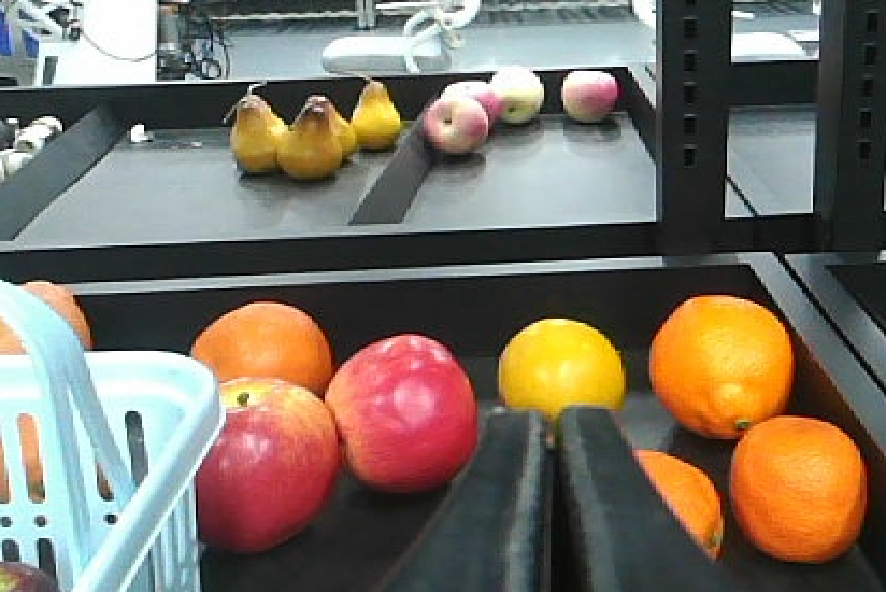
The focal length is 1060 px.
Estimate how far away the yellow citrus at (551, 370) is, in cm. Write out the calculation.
True size ≈ 8.1 cm
Opposite edges: (497, 370), (624, 370)
Apparent size = 624 - 497 = 127 px
Distance = focal length * true size / apparent size = 1060 * 8.1 / 127 = 67.6 cm
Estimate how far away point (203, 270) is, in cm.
93.1
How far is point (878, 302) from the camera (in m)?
0.84
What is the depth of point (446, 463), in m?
0.62
